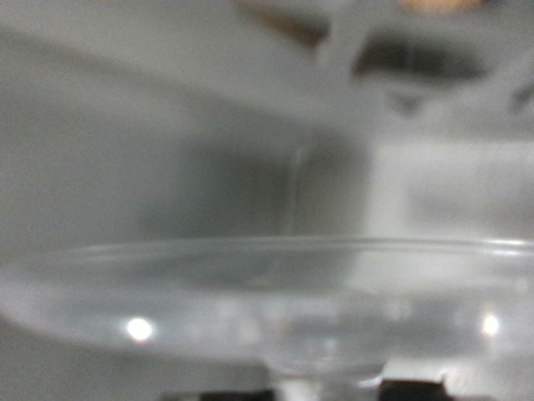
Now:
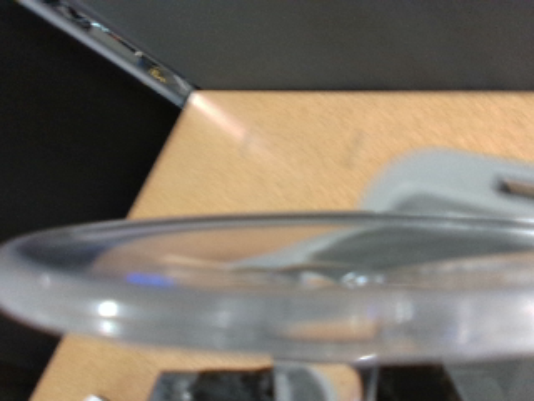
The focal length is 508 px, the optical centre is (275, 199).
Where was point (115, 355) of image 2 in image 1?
out of view
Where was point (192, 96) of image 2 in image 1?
out of view
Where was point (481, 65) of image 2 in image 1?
out of view
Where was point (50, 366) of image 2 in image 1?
out of view
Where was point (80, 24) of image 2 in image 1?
out of view
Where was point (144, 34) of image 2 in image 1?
out of view
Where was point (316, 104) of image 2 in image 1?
out of view
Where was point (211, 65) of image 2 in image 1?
out of view
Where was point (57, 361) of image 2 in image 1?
out of view
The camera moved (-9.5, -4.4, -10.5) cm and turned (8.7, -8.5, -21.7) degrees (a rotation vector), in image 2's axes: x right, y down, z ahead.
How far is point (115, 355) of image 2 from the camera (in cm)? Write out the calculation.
Same point in image 1: out of view, so can't triangulate
Depth by eye ≈ 57.2 cm
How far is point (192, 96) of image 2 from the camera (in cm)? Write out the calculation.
Same point in image 1: out of view, so can't triangulate
Depth by eye ≈ 74.2 cm
